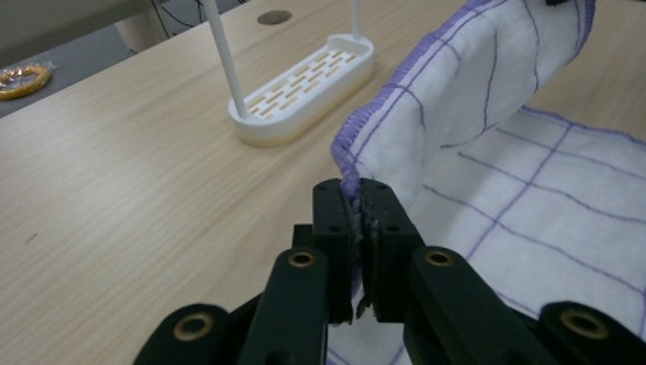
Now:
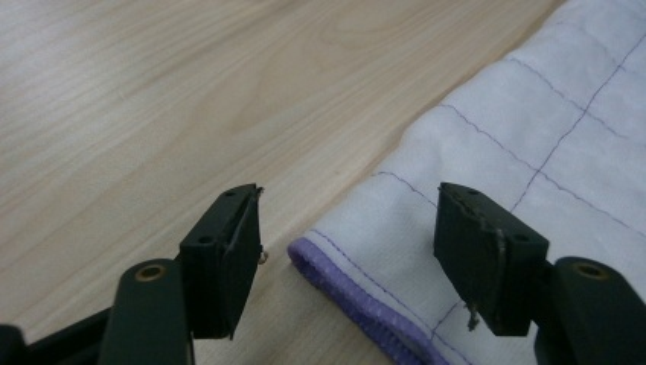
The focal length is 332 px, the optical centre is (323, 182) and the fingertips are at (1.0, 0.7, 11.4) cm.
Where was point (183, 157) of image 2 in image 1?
[231, 287]
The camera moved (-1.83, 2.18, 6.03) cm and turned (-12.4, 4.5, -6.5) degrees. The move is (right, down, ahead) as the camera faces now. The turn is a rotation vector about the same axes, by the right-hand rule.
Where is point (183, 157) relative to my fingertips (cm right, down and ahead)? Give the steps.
In image 1: (231, 287)
Lens distortion: small
Without the rotation = (231, 287) rotated by (12.4, -4.5, 6.5) degrees = (199, 202)
Parallax in y = 202 - 157 = 45 px
Pixels from centre = 202 - 182 = 20 px
Depth = (focal length * move down - pixels from centre * move ahead) / parallax = (332 * 2.18 - 20 * 6.03) / 45 = (723.76 - 120.6) / 45 = 603.16 / 45 = 13.4 cm
Right of the camera = (x - centre x) * depth / focal length = (183 - 323) * 13.4 / 332 = -5.7 cm
Down from the camera = (y - centre y) * depth / focal length = (157 - 182) * 13.4 / 332 = -1.0 cm
From the fingertips = (right, down, depth) - fingertips = (-5.7, -1.0, 13.4) - (1.0, 0.7, 11.4) = (-6.7, -1.7, 2.0) cm
Between the fingers? no
